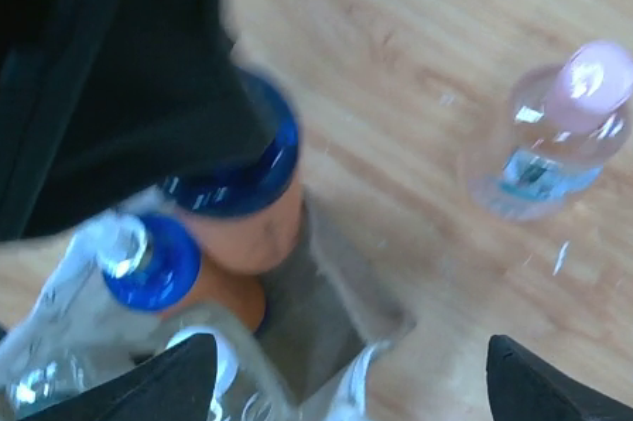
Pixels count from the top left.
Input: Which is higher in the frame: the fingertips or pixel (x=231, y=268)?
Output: Pixel (x=231, y=268).
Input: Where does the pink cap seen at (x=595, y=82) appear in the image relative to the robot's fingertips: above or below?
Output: Above.
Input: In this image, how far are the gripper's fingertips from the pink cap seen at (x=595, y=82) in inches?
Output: 6.7 in.
